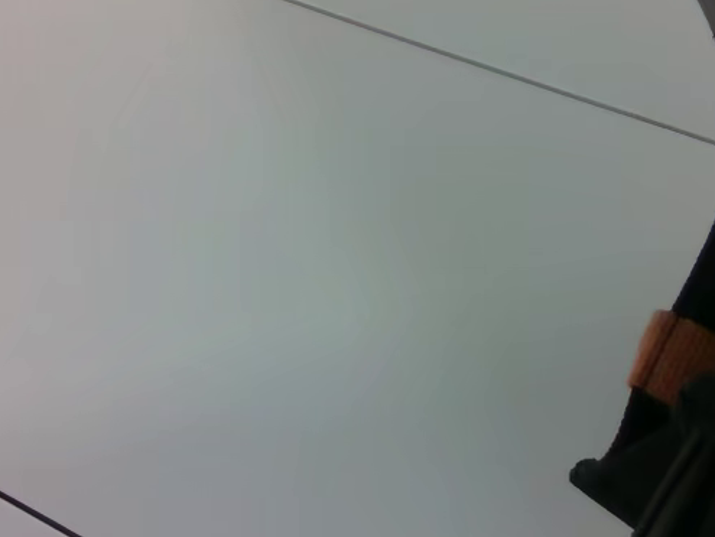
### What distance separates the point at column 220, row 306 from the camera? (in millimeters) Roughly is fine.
about 533 millimetres

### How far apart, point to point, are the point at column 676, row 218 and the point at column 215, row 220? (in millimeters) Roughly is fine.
about 281 millimetres

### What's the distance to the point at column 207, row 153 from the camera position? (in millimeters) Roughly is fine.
about 575 millimetres

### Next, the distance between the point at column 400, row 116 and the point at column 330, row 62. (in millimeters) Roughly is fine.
about 64 millimetres

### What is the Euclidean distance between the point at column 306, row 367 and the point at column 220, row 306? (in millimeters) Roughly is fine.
about 67 millimetres

